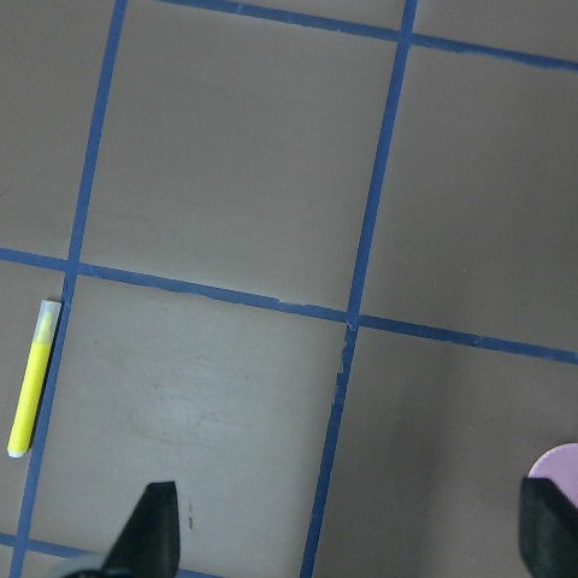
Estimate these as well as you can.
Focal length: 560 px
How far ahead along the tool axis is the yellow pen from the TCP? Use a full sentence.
The approach depth from the fingertips to the yellow pen is about 296 mm.
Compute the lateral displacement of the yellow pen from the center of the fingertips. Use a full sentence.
Measured left/right from the fingertips, the yellow pen sits 236 mm to the left.
